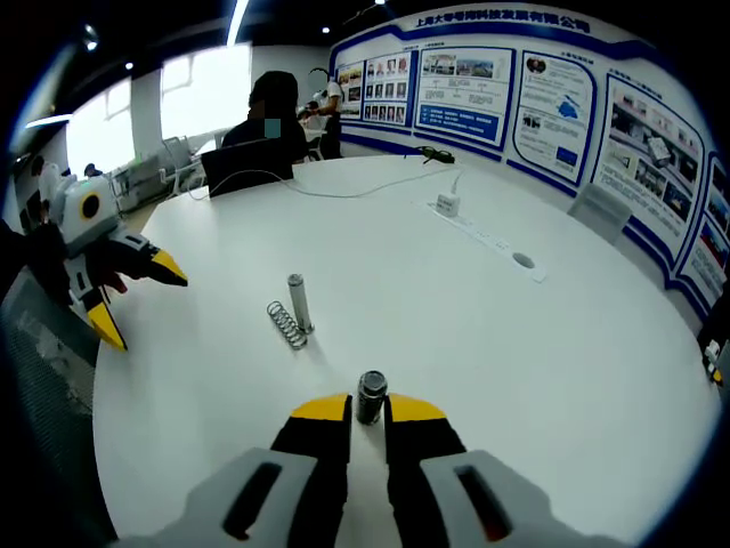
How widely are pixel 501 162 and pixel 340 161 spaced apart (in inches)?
70.31

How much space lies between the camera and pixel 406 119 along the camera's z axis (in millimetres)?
2473

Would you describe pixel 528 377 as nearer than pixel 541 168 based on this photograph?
Yes

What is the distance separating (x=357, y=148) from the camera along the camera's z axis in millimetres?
3623

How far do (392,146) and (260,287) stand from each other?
327.2 cm

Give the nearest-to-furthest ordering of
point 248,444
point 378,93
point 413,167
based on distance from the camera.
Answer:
point 248,444 < point 413,167 < point 378,93

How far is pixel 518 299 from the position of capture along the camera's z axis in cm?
25.2

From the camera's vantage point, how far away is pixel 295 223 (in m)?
0.36

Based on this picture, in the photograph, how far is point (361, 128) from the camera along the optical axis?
130.32 inches

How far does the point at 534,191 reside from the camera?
1.59m

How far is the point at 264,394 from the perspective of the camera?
0.505 ft

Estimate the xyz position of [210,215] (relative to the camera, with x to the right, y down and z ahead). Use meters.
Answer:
(-0.315, -0.133, 0.390)

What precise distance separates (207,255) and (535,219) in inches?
27.13

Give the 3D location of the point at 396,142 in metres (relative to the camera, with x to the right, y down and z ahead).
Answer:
(0.363, -1.862, 2.812)

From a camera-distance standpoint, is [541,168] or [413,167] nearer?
[413,167]

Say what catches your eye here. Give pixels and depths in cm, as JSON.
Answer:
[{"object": "spring", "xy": [288, 327], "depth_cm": 20.3}]

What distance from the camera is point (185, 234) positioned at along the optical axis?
33.2 centimetres

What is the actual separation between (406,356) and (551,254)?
370 mm
